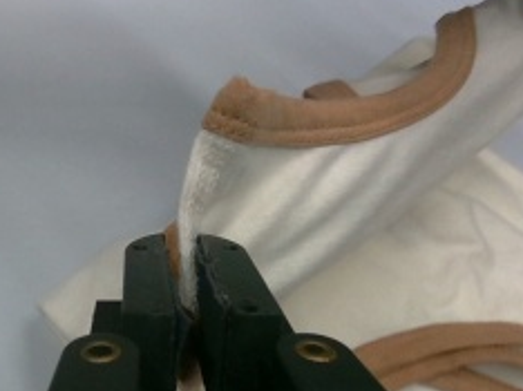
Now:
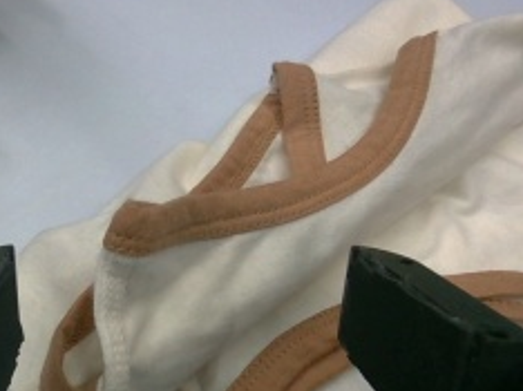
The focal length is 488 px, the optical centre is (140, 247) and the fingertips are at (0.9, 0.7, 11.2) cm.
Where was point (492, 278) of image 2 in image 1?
[503, 327]
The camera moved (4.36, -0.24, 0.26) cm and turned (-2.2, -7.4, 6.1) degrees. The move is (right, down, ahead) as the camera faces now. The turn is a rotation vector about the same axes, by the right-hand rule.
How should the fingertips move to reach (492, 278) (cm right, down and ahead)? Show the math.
Match in image 1: (503, 327)
Lens distortion: small
Corrected for the turn = (503, 327) rotated by (2.2, 7.4, -6.1) degrees = (616, 269)
Parallax in x = 616 − 492 = 124 px
Pixels from centre = 616 − 140 = 476 px
Depth = (focal length × move right − pixels from centre × move ahead) / parallax = (488 × 4.36 − 476 × 0.26) / 124 = (2127.68 − 123.76) / 124 = 2003.92 / 124 = 16.2 cm
Right of the camera ≈ 11.9 cm
Down from the camera ≈ 1.0 cm
From the fingertips = (right, down, depth) − fingertips = (11.9, 1.0, 16.2) − (0.9, 0.7, 11.2) = (11.0, 0.3, 5.0) cm
Would closing now pinch that exact spot? no
